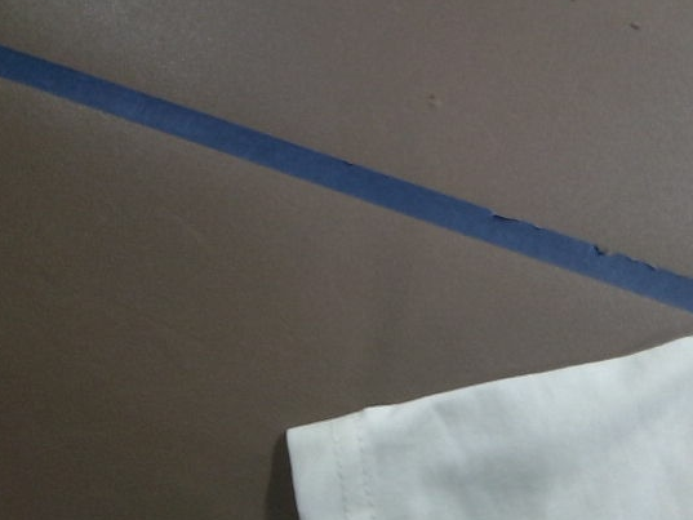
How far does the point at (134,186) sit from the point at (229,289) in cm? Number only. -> 4.2
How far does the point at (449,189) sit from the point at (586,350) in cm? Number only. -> 5.9
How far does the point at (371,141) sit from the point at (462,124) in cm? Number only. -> 2.8
